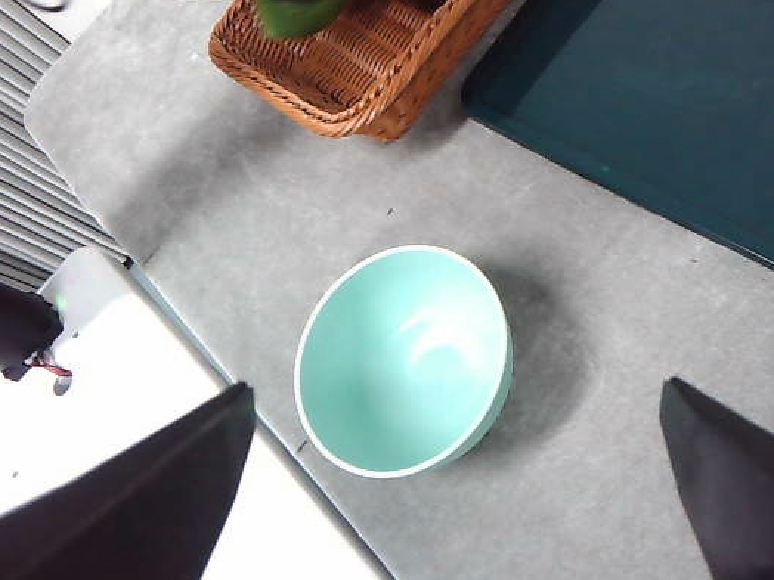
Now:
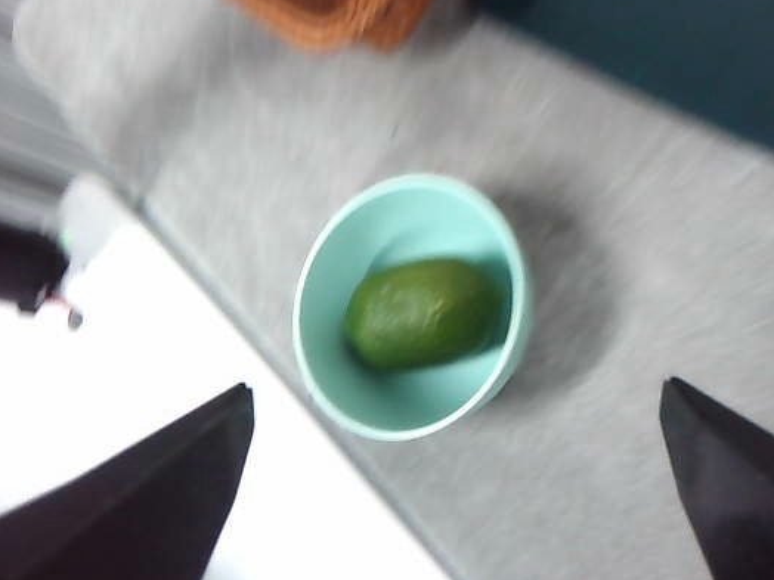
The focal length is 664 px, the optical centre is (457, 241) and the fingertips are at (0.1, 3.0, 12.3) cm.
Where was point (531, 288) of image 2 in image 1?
[512, 346]
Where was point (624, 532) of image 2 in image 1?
[589, 573]
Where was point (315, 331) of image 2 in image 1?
[312, 384]
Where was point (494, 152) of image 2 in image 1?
[479, 231]
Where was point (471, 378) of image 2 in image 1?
[455, 425]
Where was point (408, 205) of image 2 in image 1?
[404, 273]
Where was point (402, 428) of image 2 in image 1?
[388, 469]
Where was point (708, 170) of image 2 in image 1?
[661, 251]
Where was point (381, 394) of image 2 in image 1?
[370, 439]
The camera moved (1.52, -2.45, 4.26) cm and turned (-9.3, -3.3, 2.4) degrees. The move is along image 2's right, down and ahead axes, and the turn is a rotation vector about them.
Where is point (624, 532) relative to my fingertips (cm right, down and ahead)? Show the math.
Match in image 1: (589, 573)
Lens distortion: small
Without the rotation = (589, 573) rotated by (9.3, 3.3, -2.4) degrees = (631, 445)
Parallax in y = 445 − 532 = -87 px
Pixels from centre = 445 − 241 = 204 px
Depth = (focal length × move down − pixels from centre × move ahead) ÷ parallax = (664 × (-2.45) − 204 × 4.26) ÷ (-87) = (-1626.8 − 869.04) ÷ (-87) = -2495.84 ÷ (-87) = 28.7 cm
Right of the camera = (x − centre x) × depth ÷ focal length = (624 − 457) × 28.7 ÷ 664 = 7.2 cm
Down from the camera = (y − centre y) × depth ÷ focal length = (532 − 241) × 28.7 ÷ 664 = 12.6 cm
Offset = (right, down, depth) − fingertips = (7.2, 12.6, 28.7) − (0.1, 3.0, 12.3) = (7.1, 9.6, 16.4) cm
Between the fingers? no
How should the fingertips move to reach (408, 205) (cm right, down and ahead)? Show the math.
Match in image 1: (404, 273)
Lens distortion: small
Without the rotation = (404, 273) rotated by (9.3, 3.3, -2.4) degrees = (441, 166)
Parallax in y = 166 − 205 = -39 px
Pixels from centre = 166 − 241 = -75 px
Depth = (focal length × move down − pixels from centre × move ahead) ÷ parallax = (664 × (-2.45) − (-75) × 4.26) ÷ (-39) = (-1626.8 − (-319.5)) ÷ (-39) = -1307.3 ÷ (-39) = 33.5 cm
Right of the camera = (x − centre x) × depth ÷ focal length = (408 − 457) × 33.5 ÷ 664 = -2.5 cm
Down from the camera = (y − centre y) × depth ÷ focal length = (205 − 241) × 33.5 ÷ 664 = -1.8 cm
Offset = (right, down, depth) − fingertips = (-2.5, -1.8, 33.5) − (0.1, 3.0, 12.3) = (-2.6, -4.8, 21.2) cm
Between the fingers? no
